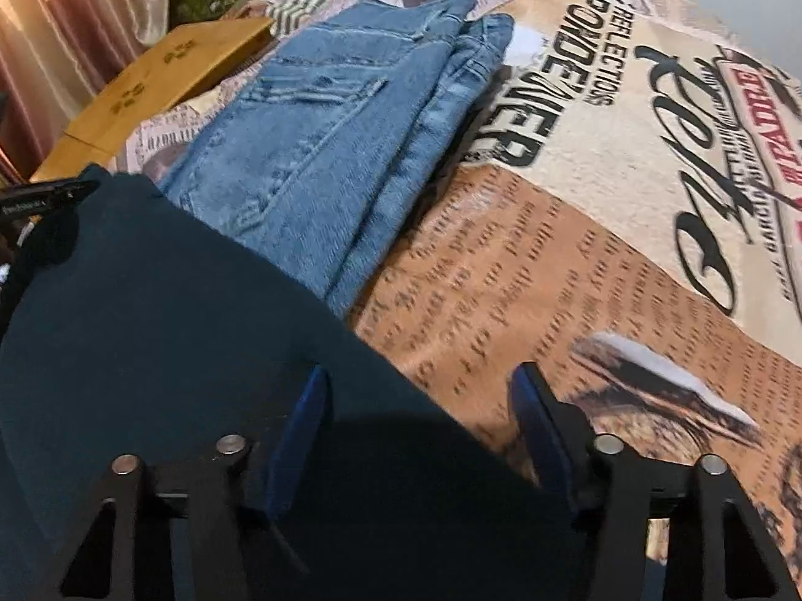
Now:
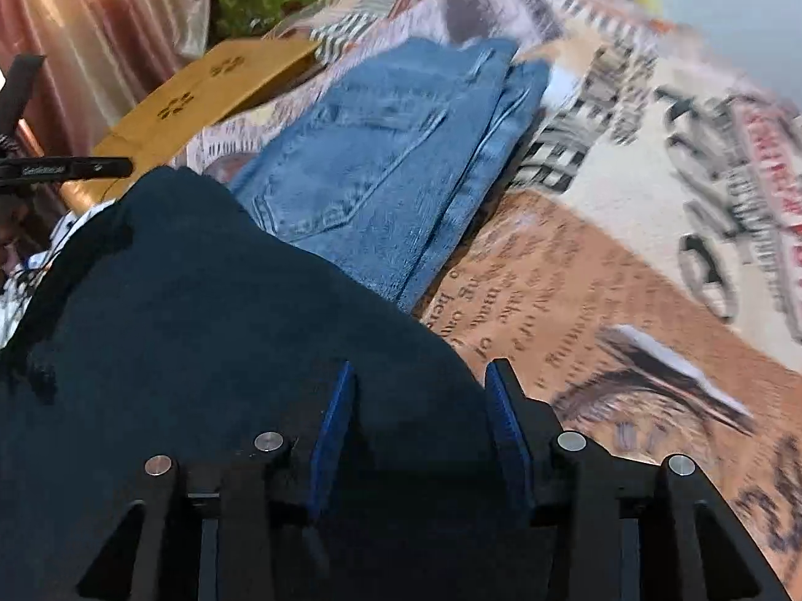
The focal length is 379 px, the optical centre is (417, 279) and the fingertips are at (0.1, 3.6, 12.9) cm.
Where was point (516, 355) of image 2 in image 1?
[469, 381]
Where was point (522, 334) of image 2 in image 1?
[474, 354]
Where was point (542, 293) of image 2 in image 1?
[503, 295]
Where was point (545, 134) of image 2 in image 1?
[508, 97]
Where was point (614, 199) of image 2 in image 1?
[591, 172]
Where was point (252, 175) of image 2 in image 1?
[181, 170]
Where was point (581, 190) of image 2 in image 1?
[552, 162]
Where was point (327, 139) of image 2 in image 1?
[255, 120]
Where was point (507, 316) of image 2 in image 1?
[454, 331]
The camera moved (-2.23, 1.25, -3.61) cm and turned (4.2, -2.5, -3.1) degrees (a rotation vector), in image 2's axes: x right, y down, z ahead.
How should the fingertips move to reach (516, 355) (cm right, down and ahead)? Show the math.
Same point in image 1: (469, 381)
Lens distortion: small
With the camera's turn undone = (469, 381) rotated by (-4.2, 2.5, 3.1) degrees = (481, 415)
Shift in y = 415 − 355 = 60 px
Pixels from centre = 415 − 279 = 136 px
Depth = (focal length × move down − pixels from centre × move ahead) / shift = (379 × 1.25 − 136 × (-3.61)) / 60 = (473.75 − (-490.96)) / 60 = 964.71 / 60 = 16.1 cm
Right of the camera ≈ 4.4 cm
Down from the camera ≈ 3.3 cm
From the fingertips = (right, down, depth) − fingertips = (4.4, 3.3, 16.1) − (0.1, 3.6, 12.9) = (4.3, -0.3, 3.2) cm
Would the fingertips close on that exact spot? no
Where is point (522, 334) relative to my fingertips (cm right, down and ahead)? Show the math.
Same point in image 1: (474, 354)
Lens distortion: small
With the camera's turn undone = (474, 354) rotated by (-4.2, 2.5, 3.1) degrees = (487, 388)
Shift in y = 388 − 334 = 54 px
Pixels from centre = 388 − 279 = 109 px
Depth = (focal length × move down − pixels from centre × move ahead) / shift = (379 × 1.25 − 109 × (-3.61)) / 54 = (473.75 − (-393.49)) / 54 = 867.24 / 54 = 16.1 cm
Right of the camera ≈ 4.6 cm
Down from the camera ≈ 2.4 cm
From the fingertips = (right, down, depth) − fingertips = (4.6, 2.4, 16.1) − (0.1, 3.6, 12.9) = (4.5, -1.2, 3.2) cm
Would the fingertips close on that exact spot? no
